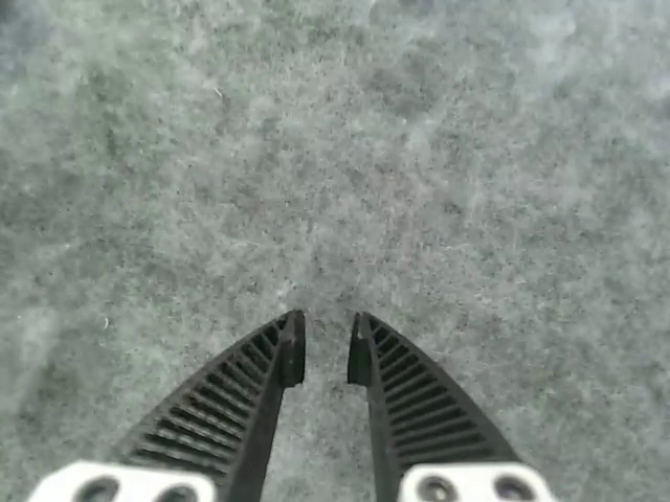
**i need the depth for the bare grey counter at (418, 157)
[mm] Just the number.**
149

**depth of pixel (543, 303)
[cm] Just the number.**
14.2

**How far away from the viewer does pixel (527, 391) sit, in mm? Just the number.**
139

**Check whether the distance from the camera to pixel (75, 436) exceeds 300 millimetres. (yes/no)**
No

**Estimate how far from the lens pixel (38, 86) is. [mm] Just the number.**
151

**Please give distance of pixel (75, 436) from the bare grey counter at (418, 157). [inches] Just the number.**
5.2

